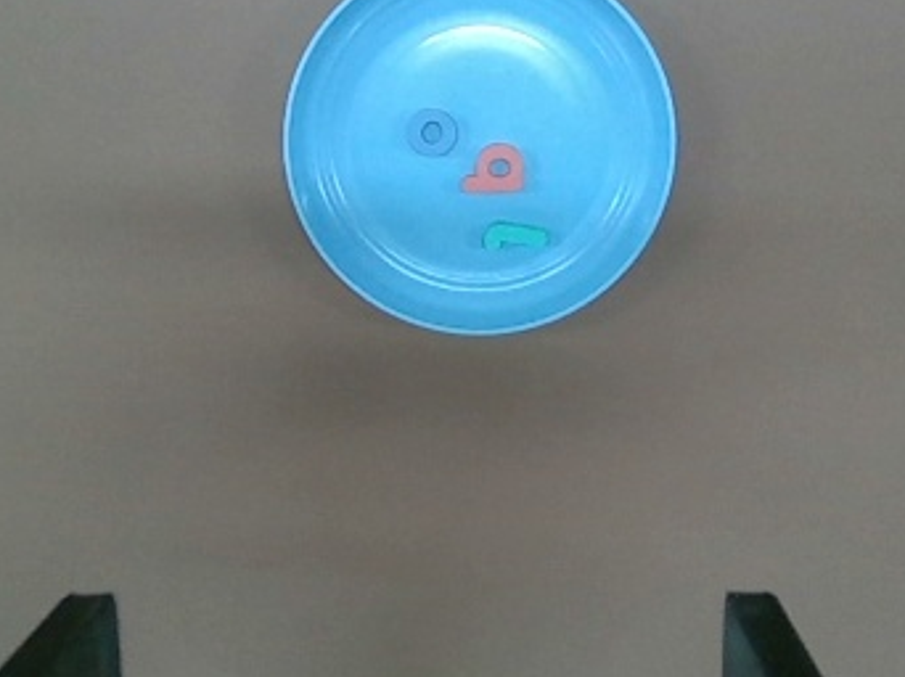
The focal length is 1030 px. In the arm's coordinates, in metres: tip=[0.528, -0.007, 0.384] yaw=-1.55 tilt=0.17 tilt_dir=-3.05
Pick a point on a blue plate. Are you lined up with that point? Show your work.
Blue plate: at (477, 136)
Spot straight below the gripper: (459, 160)
Gap right in the picture ≈ 0.009 m
Gap up in the picture ≈ 0.013 m
Picture right, in the arm's axes = (cos(yaw), sin(yaw)) = (cos(-1.55), sin(-1.55)) = (0.021, -1.000)
Picture up, in the arm's axes = (-sin(yaw), cos(yaw)) = (1.000, 0.021)
Move = gap right × picture right + gap up × picture up = 0.009 × (0.021, -1.000) + 0.013 × (1.000, 0.021) = (0.013, -0.009) m
Goal = tip + move = (0.528, -0.007) + (0.013, -0.009) = (0.541, -0.016) m
Length of the move = √(0.013² + (-0.009)²) = 0.016 m
Lined up (within 0.02 m)? 0.016 < 0.02, so yes
